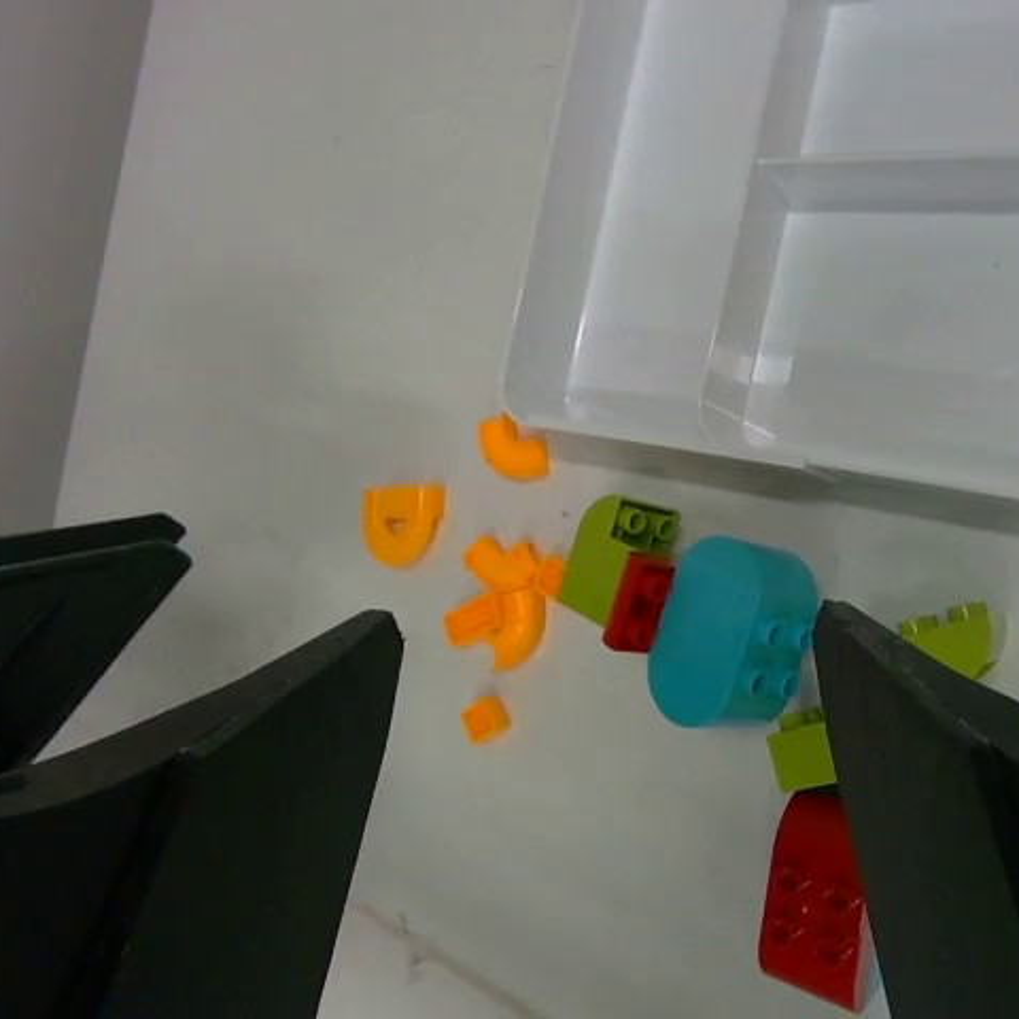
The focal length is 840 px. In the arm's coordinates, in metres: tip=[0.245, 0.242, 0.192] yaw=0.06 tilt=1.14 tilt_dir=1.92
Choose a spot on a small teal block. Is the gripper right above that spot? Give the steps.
Small teal block: at (737, 627)
Going straight down, the gripper lands at: (880, 642)
Error right in the image ~ -0.029 m
Error up in the image ~ 0.004 m
Image right, in the arm's axes = (cos(yaw), sin(yaw)) = (cos(0.06), sin(0.06)) = (0.998, 0.060)
Image up, in the arm's axes = (-sin(yaw), cos(yaw)) = (-0.060, 0.998)
Move = error right * image right + error up * image up = -0.029 * (0.998, 0.060) + 0.004 * (-0.060, 0.998) = (-0.029, 0.002) m
New position = tip + move = (0.245, 0.242) + (-0.029, 0.002) = (0.216, 0.244) m
Distance to move = sqrt((-0.029)**2 + 0.002**2) = 0.029 m
Lined up (within 0.02 m)? 0.029 >= 0.02, so no
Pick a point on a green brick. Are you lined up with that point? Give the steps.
Green brick: at (618, 525)
Going straight down, the gripper lands at: (880, 642)
Error right in the image ~ -0.086 m
Error up in the image ~ 0.045 m
Image right, in the arm's axes = (cos(yaw), sin(yaw)) = (cos(0.06), sin(0.06)) = (0.998, 0.060)
Image up, in the arm's axes = (-sin(yaw), cos(yaw)) = (-0.060, 0.998)
Move = error right * image right + error up * image up = -0.086 * (0.998, 0.060) + 0.045 * (-0.060, 0.998) = (-0.089, 0.040) m
New position = tip + move = (0.245, 0.242) + (-0.089, 0.040) = (0.156, 0.282) m
Distance to move = sqrt((-0.089)**2 + 0.040**2) = 0.098 m
Lined up (within 0.02 m)? 0.098 >= 0.02, so no
